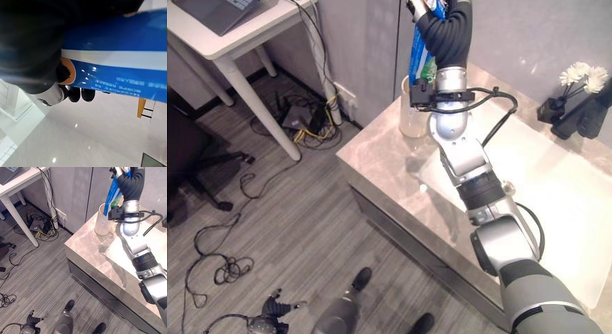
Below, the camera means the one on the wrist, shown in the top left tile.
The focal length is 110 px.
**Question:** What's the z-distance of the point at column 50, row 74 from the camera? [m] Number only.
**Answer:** 0.075

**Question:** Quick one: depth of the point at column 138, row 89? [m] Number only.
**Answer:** 0.069

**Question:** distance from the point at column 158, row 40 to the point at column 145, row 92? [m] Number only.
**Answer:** 0.031

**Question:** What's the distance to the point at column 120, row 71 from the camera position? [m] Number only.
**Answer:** 0.065

